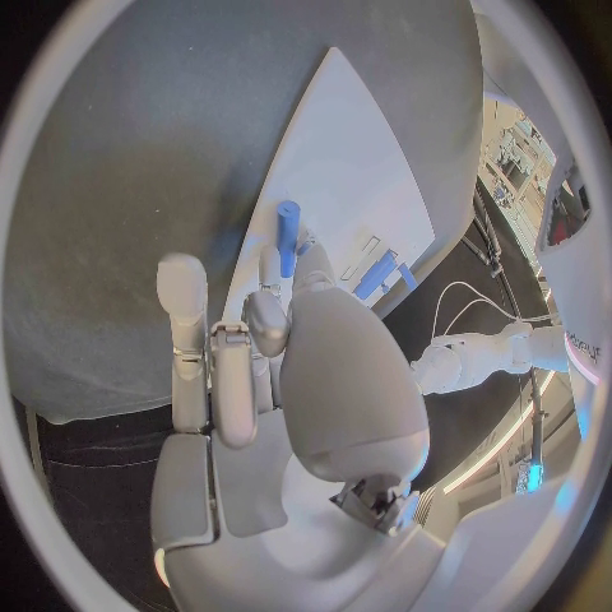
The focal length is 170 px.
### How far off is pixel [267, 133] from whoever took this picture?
The camera is 2.6 inches from pixel [267, 133].

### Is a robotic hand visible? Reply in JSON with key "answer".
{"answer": "yes"}

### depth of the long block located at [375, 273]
7.4 inches or so.

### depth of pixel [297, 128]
2.6 inches.

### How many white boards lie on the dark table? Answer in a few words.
Just one

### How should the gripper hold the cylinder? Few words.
Pinch it gently around its sides

